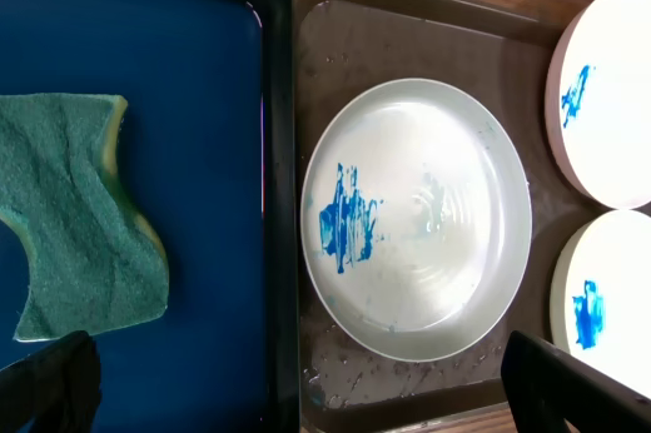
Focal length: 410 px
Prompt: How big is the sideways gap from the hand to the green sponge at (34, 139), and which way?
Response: left by 0.118 m

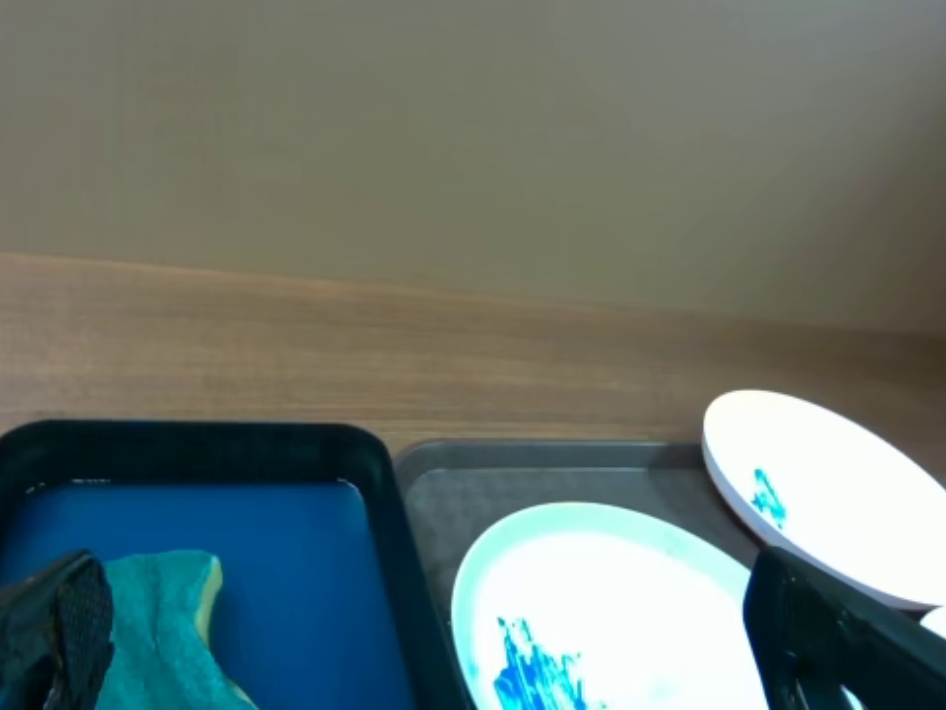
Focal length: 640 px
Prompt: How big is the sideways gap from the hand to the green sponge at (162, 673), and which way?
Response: left by 0.094 m

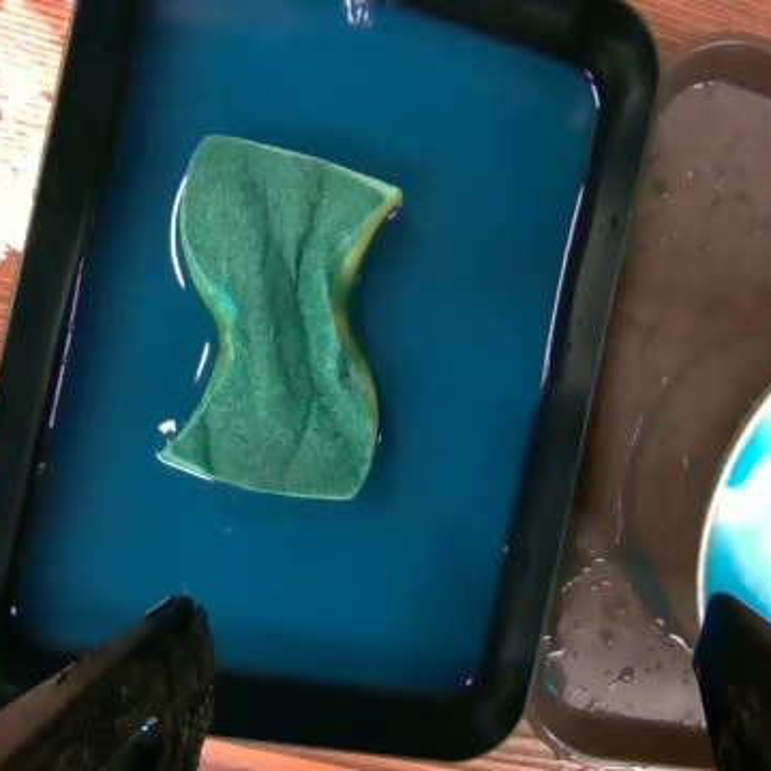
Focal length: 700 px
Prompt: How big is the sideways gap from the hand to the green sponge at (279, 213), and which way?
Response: left by 0.057 m

